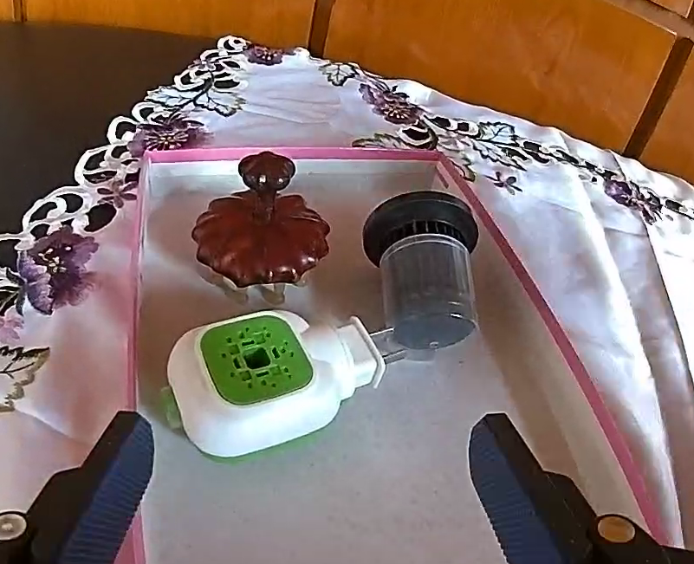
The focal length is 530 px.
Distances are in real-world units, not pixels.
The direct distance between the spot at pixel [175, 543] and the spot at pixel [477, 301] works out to 19.1cm.
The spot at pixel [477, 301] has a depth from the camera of 27.9cm.
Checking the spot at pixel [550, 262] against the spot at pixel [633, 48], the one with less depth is the spot at pixel [550, 262].
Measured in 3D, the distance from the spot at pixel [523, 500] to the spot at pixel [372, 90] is 41.3cm.
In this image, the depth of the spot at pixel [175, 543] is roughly 16.3cm.
